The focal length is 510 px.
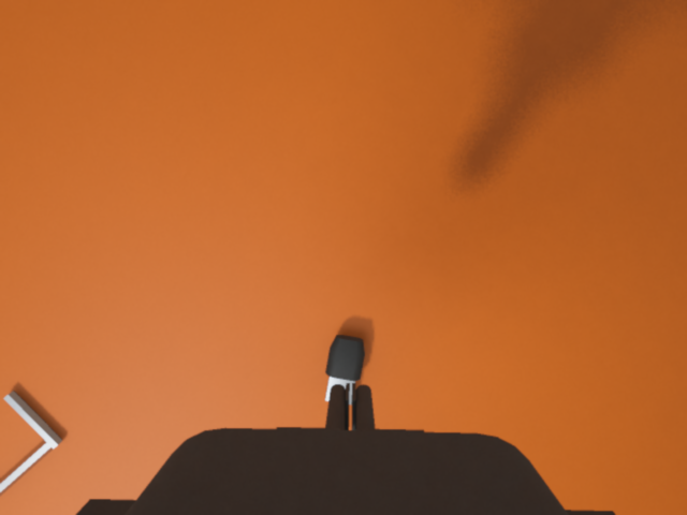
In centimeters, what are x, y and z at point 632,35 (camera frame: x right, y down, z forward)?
(12.7, -9.7, 22.3)

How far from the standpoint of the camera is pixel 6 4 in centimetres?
21.8

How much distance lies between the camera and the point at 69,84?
0.222 metres

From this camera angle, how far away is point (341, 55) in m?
0.222

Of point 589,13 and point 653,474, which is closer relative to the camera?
point 589,13

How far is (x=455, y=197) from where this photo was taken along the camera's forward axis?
229 mm

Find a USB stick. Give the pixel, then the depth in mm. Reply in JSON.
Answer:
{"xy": [345, 362], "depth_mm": 225}

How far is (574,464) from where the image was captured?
241mm

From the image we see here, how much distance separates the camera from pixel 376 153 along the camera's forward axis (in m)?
0.226

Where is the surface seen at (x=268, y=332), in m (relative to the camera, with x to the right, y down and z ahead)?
(-0.034, 0.034, 0.233)

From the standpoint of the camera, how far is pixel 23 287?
23.0 centimetres

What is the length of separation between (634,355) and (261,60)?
0.216m

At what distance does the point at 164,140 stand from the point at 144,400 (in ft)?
0.391

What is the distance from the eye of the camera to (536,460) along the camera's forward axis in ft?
0.790

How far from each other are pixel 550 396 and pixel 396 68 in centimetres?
16.6

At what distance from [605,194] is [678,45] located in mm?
71
